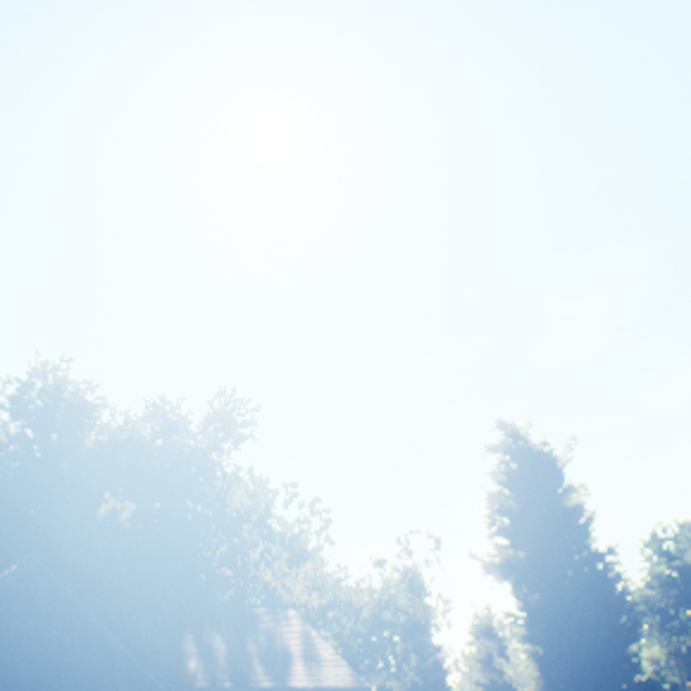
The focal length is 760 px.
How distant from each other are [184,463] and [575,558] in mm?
23788

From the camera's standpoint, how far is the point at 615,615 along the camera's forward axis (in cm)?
2725

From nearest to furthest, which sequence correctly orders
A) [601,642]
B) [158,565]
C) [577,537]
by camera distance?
1. [601,642]
2. [577,537]
3. [158,565]

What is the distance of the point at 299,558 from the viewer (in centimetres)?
6898

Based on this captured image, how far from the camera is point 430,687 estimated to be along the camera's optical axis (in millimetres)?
70543

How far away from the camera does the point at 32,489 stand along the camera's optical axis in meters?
44.2

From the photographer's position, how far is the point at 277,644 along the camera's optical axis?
34.4m

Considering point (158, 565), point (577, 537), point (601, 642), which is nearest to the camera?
point (601, 642)

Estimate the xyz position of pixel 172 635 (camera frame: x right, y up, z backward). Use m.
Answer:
(-7.46, -12.46, -31.45)

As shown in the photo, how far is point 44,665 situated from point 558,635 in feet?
59.3

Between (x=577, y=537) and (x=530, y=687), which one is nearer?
(x=530, y=687)

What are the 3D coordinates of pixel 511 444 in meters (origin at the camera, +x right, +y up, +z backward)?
(6.71, -4.45, -33.39)

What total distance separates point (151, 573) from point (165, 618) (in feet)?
19.8

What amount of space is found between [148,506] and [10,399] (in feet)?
37.8

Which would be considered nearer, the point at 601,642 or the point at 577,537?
the point at 601,642

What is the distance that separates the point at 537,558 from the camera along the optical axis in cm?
2988

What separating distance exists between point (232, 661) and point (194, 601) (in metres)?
5.02

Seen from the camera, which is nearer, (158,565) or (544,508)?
(544,508)

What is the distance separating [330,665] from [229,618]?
16.5 ft

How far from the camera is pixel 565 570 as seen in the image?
30.1 metres

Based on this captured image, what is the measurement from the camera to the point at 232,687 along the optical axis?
96.2 feet

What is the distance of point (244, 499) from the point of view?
45.8 metres

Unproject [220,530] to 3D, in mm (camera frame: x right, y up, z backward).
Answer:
(-7635, -11228, -44249)
